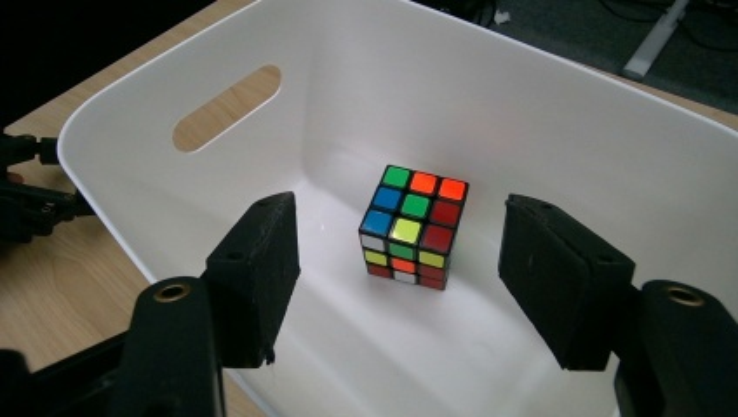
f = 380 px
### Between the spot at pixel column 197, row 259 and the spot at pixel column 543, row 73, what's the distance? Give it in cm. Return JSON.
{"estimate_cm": 23.3}

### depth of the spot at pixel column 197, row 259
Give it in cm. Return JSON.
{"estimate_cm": 25.3}

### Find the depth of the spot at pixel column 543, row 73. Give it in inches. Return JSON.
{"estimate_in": 7.1}

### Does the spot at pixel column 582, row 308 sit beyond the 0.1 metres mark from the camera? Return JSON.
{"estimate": false}

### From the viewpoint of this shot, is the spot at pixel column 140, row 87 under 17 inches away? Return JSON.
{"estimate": true}

